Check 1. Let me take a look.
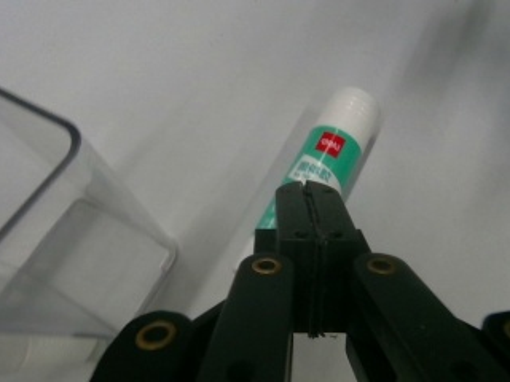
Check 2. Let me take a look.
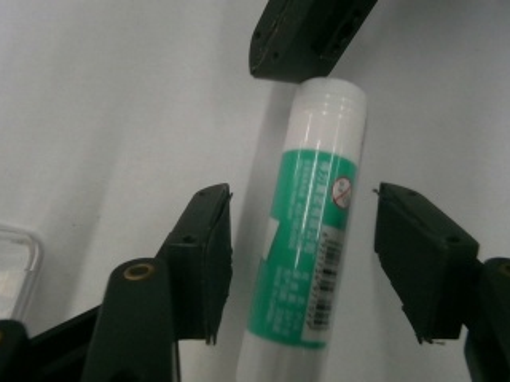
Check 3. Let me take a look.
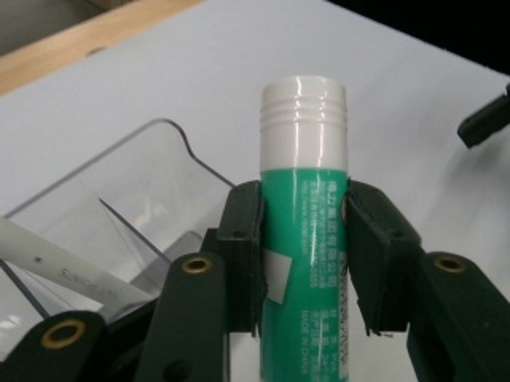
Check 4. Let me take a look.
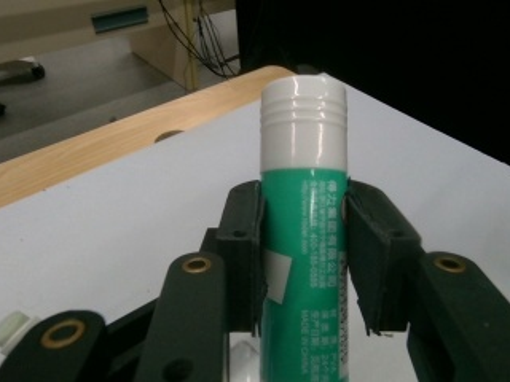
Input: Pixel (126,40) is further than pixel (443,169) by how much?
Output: My estimate is 163.2 centimetres.
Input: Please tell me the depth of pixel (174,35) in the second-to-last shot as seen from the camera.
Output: Looks like 38.9 centimetres.
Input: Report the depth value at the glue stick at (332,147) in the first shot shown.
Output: I'd say 13.5 centimetres.
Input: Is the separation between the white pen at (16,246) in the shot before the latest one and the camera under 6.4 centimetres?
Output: Nope.
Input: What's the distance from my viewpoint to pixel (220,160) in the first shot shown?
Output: Its depth is about 17.1 centimetres.
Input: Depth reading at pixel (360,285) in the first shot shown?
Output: Looks like 6.7 centimetres.
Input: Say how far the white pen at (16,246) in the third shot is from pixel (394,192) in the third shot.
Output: Close to 24.2 centimetres.
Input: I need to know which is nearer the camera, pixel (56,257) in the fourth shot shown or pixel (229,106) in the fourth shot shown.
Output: Pretty sure it's pixel (56,257) in the fourth shot shown.
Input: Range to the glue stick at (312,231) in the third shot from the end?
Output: Depth: 9.2 centimetres.
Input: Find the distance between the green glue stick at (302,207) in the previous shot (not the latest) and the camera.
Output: It's 8.0 centimetres away.
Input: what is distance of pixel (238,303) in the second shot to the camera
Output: Depth: 12.0 centimetres.
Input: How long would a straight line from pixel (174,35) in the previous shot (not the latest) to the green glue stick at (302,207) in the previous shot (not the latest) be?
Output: Somewhere around 37.2 centimetres.
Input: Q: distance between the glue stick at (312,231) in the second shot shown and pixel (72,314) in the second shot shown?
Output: It's about 9.2 centimetres.
